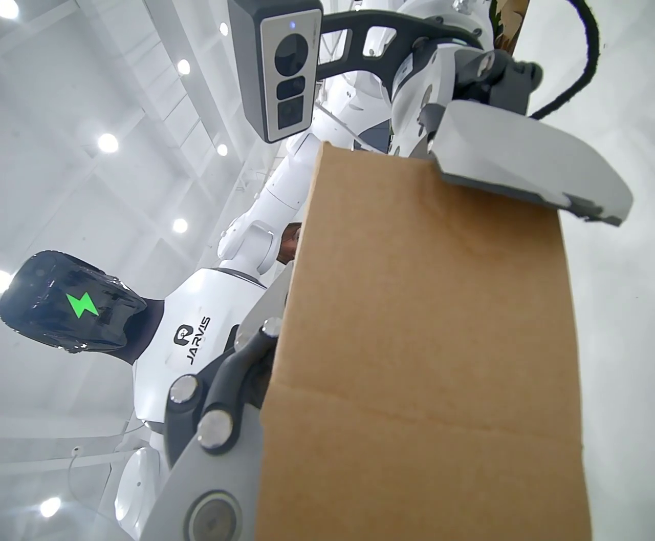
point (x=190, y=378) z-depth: 7 centimeters
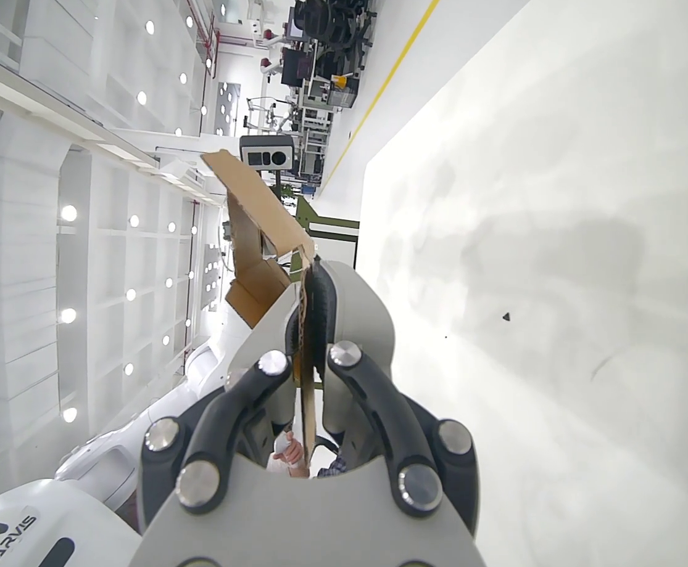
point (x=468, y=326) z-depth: 32 centimeters
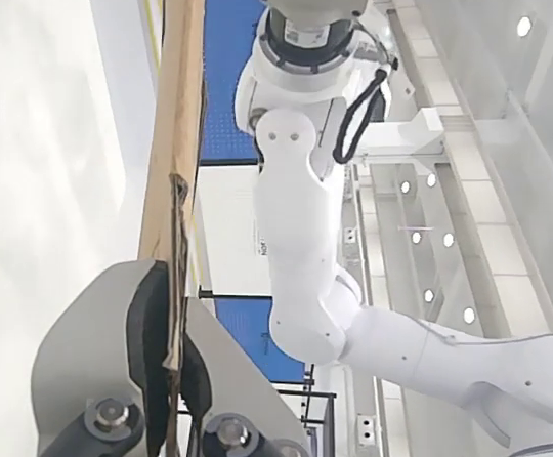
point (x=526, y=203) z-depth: 606 centimeters
